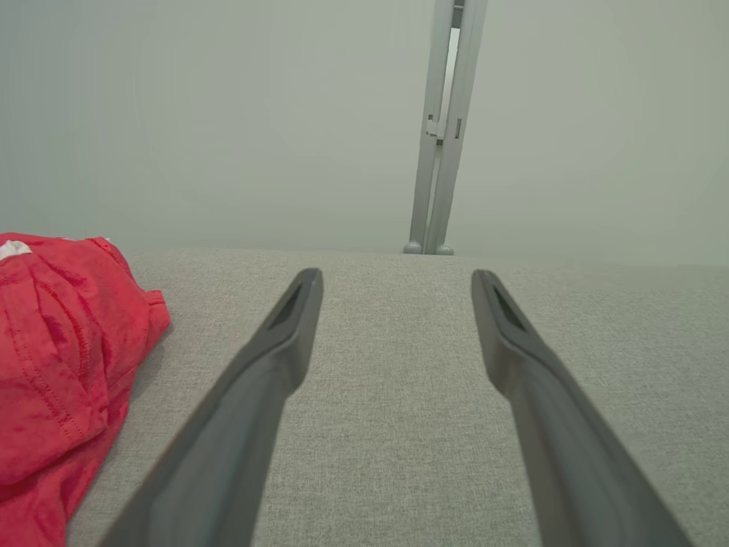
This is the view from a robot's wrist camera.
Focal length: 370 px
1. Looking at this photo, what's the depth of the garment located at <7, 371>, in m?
0.199
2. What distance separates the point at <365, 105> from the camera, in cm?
65.9
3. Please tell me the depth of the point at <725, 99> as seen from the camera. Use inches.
25.1
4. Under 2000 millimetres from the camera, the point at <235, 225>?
yes
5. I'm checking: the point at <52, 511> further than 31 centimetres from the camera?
no
